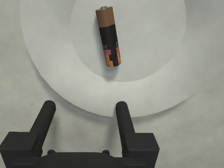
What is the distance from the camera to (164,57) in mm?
157

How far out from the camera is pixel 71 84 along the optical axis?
159 mm

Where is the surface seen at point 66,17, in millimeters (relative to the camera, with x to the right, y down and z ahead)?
(-41, -58, 133)

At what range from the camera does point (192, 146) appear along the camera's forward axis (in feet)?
0.74

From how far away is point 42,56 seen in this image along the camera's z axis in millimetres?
142

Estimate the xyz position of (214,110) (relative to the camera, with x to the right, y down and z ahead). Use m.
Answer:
(0.118, 0.030, 0.196)

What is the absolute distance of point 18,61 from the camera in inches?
6.17

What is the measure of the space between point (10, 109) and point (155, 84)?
0.579ft

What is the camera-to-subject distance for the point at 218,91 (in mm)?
184

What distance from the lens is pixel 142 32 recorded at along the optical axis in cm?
14.4

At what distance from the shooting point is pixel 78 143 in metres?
0.22

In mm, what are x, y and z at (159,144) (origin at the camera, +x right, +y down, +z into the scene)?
(63, 82, 223)

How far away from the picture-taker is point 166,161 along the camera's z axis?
242mm
